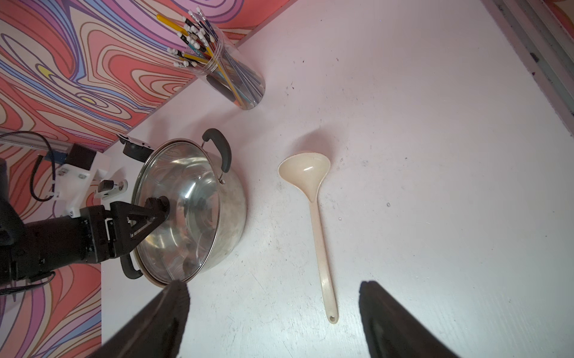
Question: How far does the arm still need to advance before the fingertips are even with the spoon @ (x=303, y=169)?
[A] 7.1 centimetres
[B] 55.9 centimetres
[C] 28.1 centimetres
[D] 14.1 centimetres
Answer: [C] 28.1 centimetres

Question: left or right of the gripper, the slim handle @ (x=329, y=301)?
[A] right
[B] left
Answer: [A] right

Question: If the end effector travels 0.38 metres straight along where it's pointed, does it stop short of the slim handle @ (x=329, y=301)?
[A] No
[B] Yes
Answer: [A] No

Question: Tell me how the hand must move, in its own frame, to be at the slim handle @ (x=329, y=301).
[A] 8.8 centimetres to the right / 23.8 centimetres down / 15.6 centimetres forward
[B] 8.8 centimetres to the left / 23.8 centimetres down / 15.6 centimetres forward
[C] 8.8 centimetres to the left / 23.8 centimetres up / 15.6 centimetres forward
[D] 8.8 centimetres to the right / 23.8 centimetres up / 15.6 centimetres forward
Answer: [A] 8.8 centimetres to the right / 23.8 centimetres down / 15.6 centimetres forward

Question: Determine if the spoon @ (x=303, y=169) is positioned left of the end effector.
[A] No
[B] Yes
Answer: [A] No

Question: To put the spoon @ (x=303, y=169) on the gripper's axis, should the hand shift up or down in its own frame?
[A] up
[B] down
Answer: [B] down

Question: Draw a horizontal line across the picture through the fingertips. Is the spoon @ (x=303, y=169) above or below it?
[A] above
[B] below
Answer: [A] above

